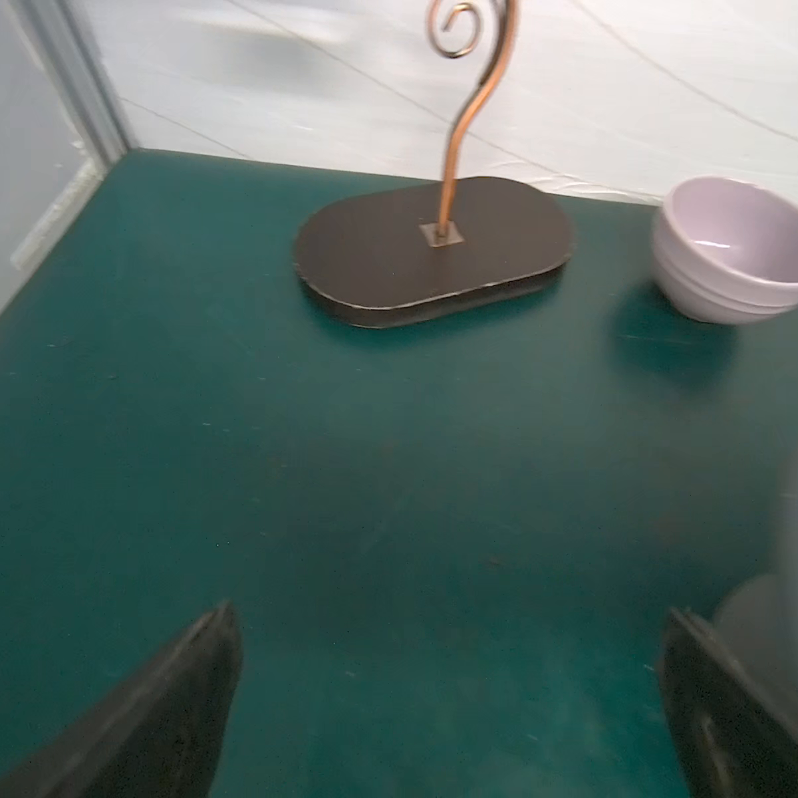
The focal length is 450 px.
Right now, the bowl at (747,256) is 360mm from the gripper tips.
